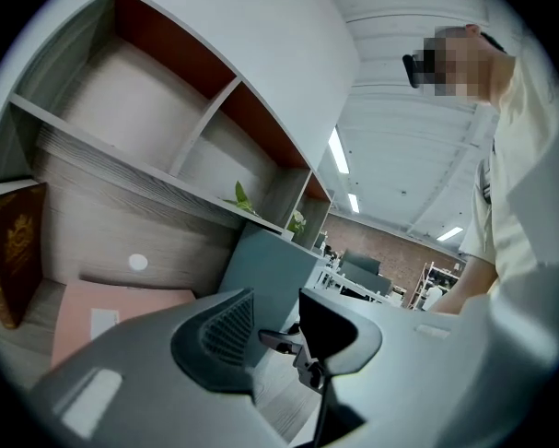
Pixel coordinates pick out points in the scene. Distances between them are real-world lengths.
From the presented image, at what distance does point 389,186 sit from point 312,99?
309.8 centimetres

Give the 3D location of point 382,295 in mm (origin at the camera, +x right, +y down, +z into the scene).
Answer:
(1561, 1074, 1692)

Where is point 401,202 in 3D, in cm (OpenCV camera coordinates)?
(301.3, -53.8, 280.8)

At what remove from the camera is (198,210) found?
31.6 centimetres

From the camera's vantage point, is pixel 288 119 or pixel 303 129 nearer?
pixel 288 119

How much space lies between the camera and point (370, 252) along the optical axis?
419.3cm

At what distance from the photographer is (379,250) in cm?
405.0

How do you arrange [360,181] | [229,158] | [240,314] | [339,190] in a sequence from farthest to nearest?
1. [339,190]
2. [360,181]
3. [229,158]
4. [240,314]

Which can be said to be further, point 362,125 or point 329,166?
point 329,166

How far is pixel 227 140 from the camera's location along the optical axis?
32.0 cm

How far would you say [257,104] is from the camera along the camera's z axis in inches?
8.89

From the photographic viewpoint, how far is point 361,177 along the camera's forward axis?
285.8 cm

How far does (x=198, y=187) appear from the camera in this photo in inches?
12.16

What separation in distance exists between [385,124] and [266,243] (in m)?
2.290

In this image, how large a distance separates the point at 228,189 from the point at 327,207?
430 mm

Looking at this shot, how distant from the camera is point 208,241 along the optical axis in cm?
38.2

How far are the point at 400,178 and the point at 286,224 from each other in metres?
3.042
